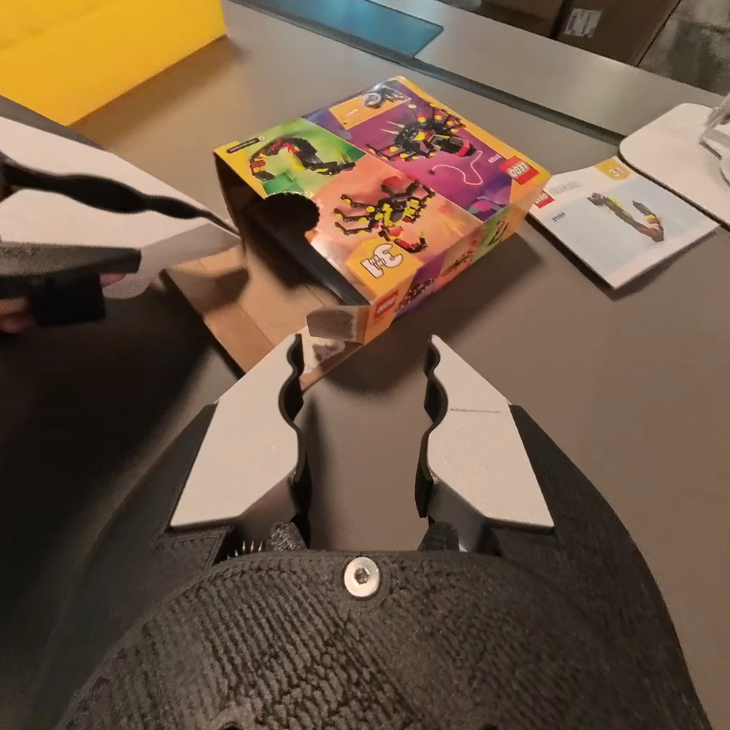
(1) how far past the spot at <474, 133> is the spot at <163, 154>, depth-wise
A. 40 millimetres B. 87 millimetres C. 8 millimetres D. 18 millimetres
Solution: A
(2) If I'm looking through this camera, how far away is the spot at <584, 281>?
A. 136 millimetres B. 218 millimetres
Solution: B
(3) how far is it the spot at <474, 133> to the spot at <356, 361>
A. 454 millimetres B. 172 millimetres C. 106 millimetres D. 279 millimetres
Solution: B
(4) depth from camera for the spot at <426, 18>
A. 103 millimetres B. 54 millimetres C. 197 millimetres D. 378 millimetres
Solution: D
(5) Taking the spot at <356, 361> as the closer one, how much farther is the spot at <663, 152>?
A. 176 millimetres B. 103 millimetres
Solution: B
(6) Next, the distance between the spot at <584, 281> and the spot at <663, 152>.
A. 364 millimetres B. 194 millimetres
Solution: B
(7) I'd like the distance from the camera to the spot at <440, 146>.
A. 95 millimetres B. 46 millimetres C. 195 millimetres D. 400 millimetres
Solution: C
